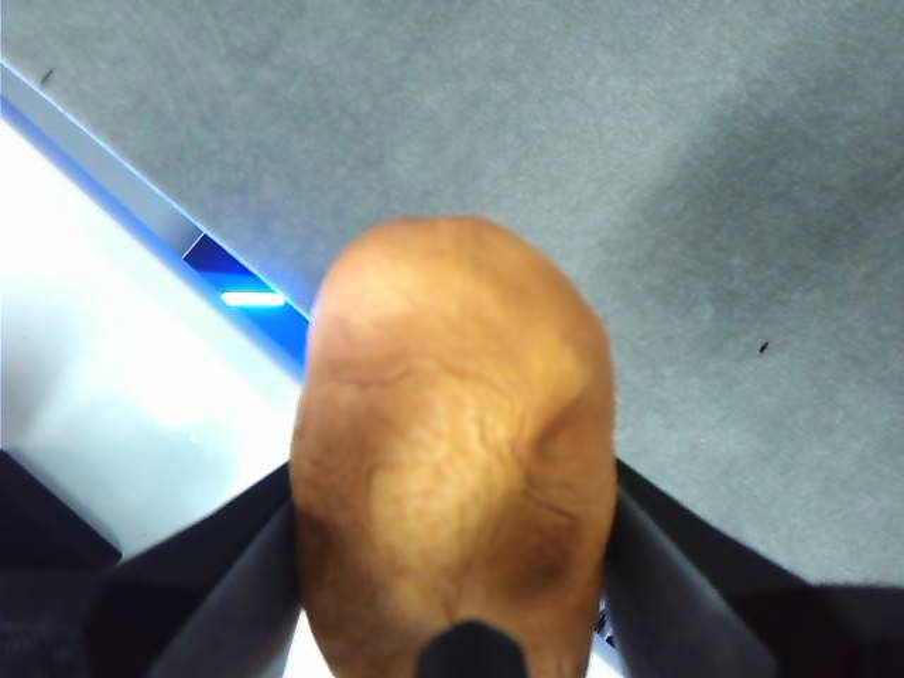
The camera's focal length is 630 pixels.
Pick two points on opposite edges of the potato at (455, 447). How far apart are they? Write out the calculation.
Real span: about 5.0 cm
Edges: (293, 447), (613, 447)
Apparent span = 613 - 293 = 320 px
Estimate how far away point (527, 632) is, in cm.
9.0
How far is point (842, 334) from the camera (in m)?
0.290
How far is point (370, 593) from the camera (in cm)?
8.9
